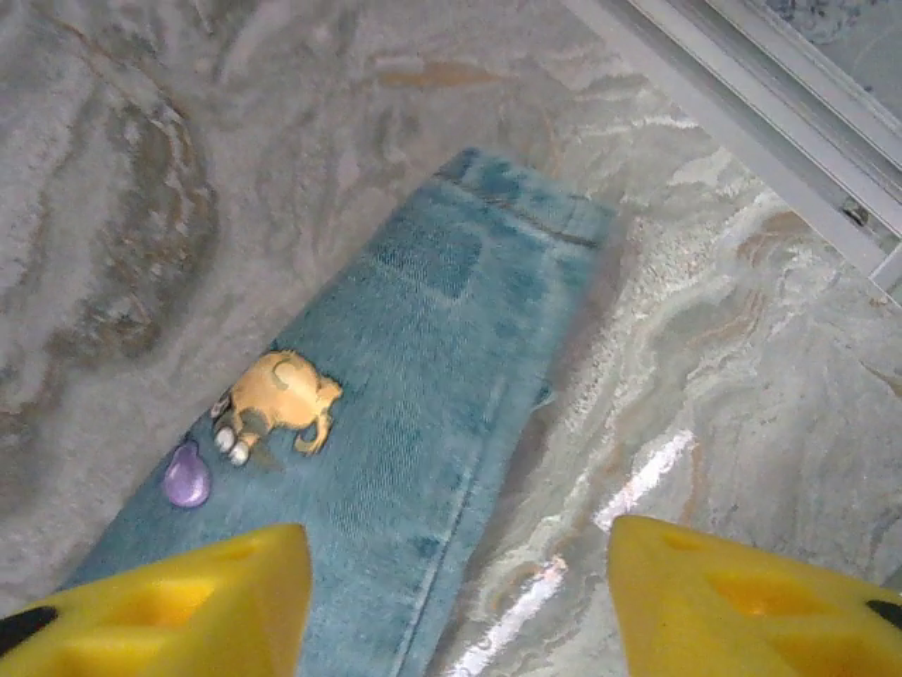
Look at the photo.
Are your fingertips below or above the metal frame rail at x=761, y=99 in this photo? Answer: below
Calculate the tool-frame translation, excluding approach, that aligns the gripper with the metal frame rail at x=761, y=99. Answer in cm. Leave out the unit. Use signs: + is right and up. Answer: [12.3, 6.6]
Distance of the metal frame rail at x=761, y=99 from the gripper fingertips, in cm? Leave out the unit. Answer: 21.7
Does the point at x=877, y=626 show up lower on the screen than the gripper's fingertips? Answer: yes
